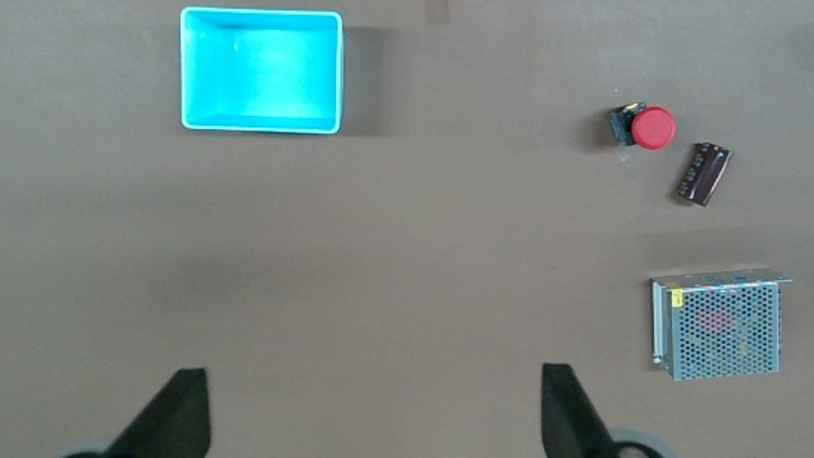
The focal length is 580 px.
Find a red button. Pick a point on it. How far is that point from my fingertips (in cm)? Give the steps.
Where the fingertips would meet: pixel (378, 380), depth ≈ 16.4 cm
Red button: pixel (654, 126), depth ≈ 51.3 cm
Ahead = object depth - fingertip depth = 51.3 - 16.4 = 34.9 cm
Right of the fingertips ≈ 22.6 cm
Down from the fingertips ≈ -9.5 cm
Total distance = √(ahead² + right² + down²) = √(34.9² + 22.6² + (-9.5)²) = 42.6 cm
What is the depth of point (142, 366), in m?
0.622
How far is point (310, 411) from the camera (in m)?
0.628
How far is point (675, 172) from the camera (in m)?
0.595
